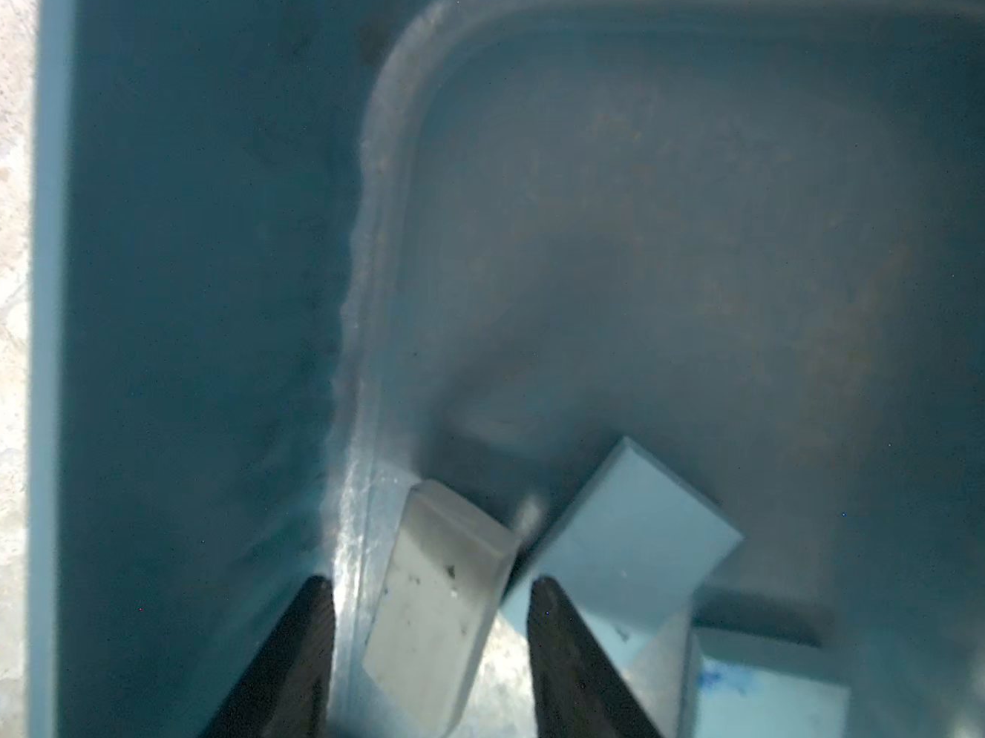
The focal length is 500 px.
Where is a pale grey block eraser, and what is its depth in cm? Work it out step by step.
Position in the image: (442, 600)
Endpoints: (399, 713), (468, 503)
Size in pixels = sqrt((468 - 399)**2 + (713 - 503)**2) = 221 px
True size ~ 5.0 cm
Depth = focal length * true size / size in pixels = 500 * 5.0 / 221 = 11.3 cm
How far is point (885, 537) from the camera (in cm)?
9.4
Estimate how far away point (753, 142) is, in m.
0.09
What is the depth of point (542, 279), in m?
0.10
